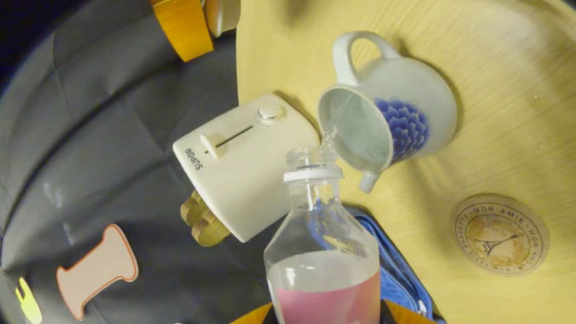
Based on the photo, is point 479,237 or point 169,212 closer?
point 479,237

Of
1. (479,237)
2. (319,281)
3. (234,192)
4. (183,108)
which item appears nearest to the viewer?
(319,281)

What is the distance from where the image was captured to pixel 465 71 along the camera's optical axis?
5.01 inches

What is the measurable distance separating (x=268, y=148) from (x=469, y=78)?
21.9 centimetres

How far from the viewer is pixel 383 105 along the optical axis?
128mm

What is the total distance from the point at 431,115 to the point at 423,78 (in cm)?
3.1

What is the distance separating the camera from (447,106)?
138mm

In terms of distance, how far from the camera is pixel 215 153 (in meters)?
0.26

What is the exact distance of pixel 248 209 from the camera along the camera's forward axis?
0.27 metres

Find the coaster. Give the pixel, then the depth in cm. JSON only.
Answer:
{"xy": [500, 233], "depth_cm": 14.2}

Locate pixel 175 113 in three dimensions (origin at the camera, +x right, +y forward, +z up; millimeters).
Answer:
(-253, 484, 134)

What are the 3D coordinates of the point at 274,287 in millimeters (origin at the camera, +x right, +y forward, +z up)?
(-8, 95, -65)

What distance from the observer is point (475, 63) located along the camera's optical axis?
4.60 inches

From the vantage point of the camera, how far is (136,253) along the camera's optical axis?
357 mm

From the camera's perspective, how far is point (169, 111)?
0.48m

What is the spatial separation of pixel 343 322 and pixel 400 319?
0.110 feet

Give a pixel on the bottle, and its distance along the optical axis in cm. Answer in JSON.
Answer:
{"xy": [323, 283], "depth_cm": 8.4}

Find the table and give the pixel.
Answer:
(572,119)

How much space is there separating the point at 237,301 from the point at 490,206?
1.347ft

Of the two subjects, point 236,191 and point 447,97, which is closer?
point 447,97

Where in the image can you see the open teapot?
[385, 116]
